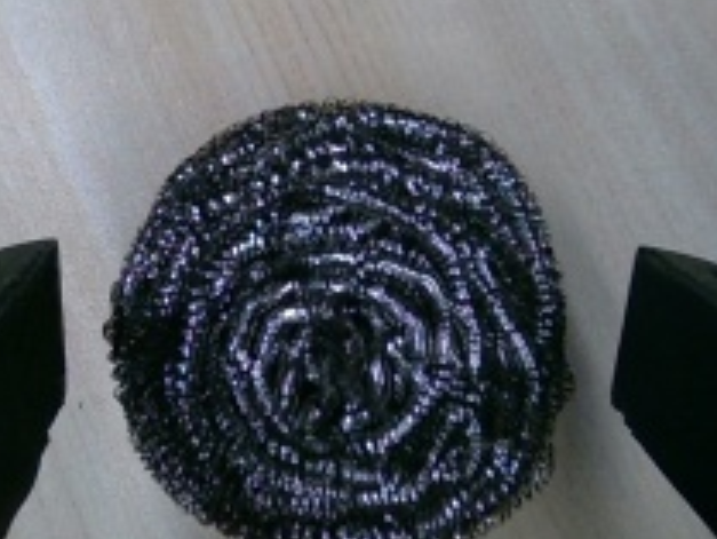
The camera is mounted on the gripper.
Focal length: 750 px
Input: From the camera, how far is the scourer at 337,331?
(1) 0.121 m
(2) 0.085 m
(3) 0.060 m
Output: (2)
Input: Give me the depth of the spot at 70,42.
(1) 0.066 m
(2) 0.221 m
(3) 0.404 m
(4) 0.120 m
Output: (4)
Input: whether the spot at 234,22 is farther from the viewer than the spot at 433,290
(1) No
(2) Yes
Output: (2)
